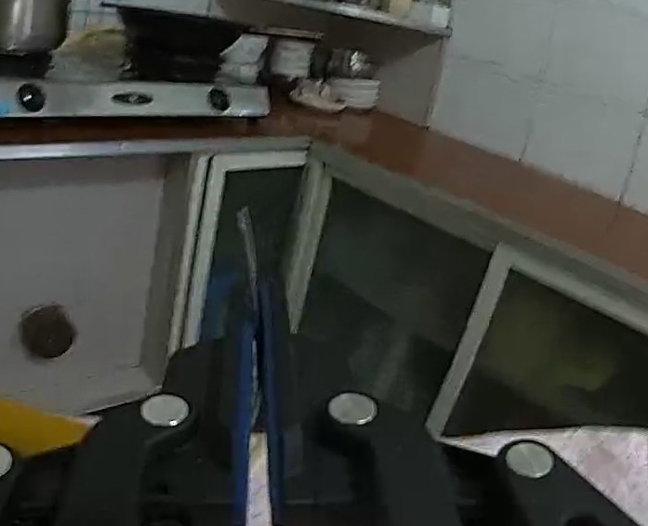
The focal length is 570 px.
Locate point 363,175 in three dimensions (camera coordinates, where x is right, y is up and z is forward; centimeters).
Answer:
(8.5, 18.8, 122.8)

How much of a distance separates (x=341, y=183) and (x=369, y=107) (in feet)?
1.917

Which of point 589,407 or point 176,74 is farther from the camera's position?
point 176,74

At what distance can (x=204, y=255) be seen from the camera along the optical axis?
1.238 metres

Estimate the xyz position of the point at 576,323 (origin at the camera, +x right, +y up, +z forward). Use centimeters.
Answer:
(46.2, -12.7, 97.7)

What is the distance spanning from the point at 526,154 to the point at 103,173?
3.725ft

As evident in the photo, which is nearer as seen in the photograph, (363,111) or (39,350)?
(39,350)

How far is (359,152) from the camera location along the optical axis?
126.6 cm

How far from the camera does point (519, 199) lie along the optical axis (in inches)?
46.49

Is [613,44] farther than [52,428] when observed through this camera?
Yes

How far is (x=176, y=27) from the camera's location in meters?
1.137

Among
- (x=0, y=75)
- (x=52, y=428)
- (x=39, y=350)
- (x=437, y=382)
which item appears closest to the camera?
(x=52, y=428)

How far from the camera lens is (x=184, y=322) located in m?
1.287

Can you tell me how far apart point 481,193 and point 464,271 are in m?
0.169

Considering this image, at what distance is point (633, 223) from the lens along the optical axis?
120.0 centimetres

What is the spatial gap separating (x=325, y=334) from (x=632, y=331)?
769mm

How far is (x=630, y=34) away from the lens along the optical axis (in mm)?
1258

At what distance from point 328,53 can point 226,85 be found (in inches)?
26.70

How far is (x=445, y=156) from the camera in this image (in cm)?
140.9

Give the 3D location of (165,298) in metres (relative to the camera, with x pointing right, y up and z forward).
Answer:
(-0.353, -0.087, 1.256)

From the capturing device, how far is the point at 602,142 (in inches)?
54.41

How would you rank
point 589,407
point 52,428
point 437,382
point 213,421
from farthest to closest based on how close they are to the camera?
1. point 437,382
2. point 589,407
3. point 52,428
4. point 213,421

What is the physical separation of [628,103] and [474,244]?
662 millimetres
